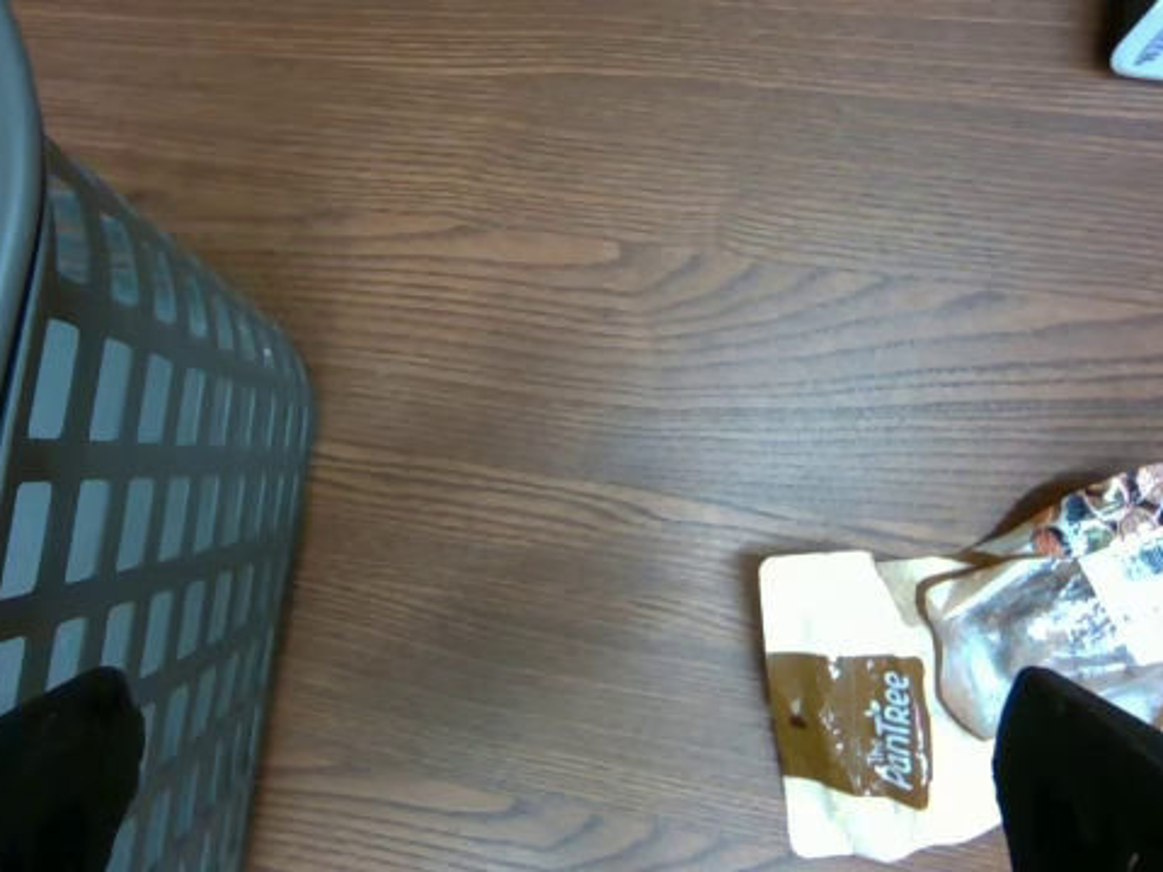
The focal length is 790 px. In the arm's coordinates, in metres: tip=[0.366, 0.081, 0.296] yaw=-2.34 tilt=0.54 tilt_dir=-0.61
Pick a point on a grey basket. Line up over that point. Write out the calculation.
Grey basket: pixel (32, 412)
Spot straight below the gripper: (583, 552)
Error right in the image ≈ -0.110 m
Error up in the image ≈ 0.044 m
Image right, in the arm's axes = (cos(yaw), sin(yaw)) = (cos(-2.34), sin(-2.34)) = (-0.696, -0.718)
Image up, in the arm's axes = (-sin(yaw), cos(yaw)) = (0.718, -0.696)
Move = error right · image right + error up · image up = -0.110 · (-0.696, -0.718) + 0.044 · (0.718, -0.696) = (0.108, 0.048) m
New position = tip + move = (0.366, 0.081) + (0.108, 0.048) = (0.474, 0.129) m
Length of the move = √(0.108² + 0.048²) = 0.118 m
Lined up to begin with (within 0.02 m)? 0.118 ≥ 0.02, so no
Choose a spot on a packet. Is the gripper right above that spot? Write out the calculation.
Packet: pixel (1098, 594)
Spot straight below the gripper: (583, 552)
Error right in the image ≈ 0.222 m
Error up in the image ≈ -0.013 m
Image right, in the arm's axes = (cos(yaw), sin(yaw)) = (cos(-2.34), sin(-2.34)) = (-0.696, -0.718)
Image up, in the arm's axes = (-sin(yaw), cos(yaw)) = (0.718, -0.696)
Move = error right · image right + error up · image up = 0.222 · (-0.696, -0.718) + (-0.013) · (0.718, -0.696) = (-0.164, -0.150) m
New position = tip + move = (0.366, 0.081) + (-0.164, -0.150) = (0.202, -0.069) m
Length of the move = √((-0.164)² + (-0.150)²) = 0.222 m
Lined up (within 0.02 m)? 0.222 ≥ 0.02, so no
